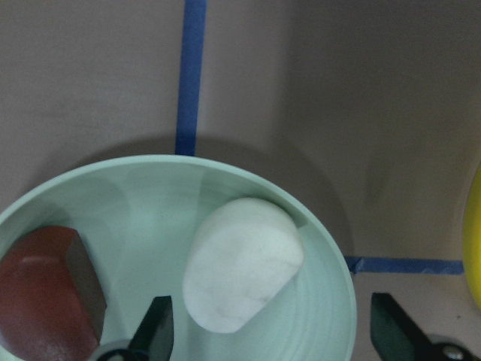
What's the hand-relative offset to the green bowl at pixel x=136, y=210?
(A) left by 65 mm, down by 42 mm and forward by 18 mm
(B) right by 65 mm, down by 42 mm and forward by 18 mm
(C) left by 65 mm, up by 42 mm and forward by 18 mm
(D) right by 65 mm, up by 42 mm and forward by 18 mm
(C)
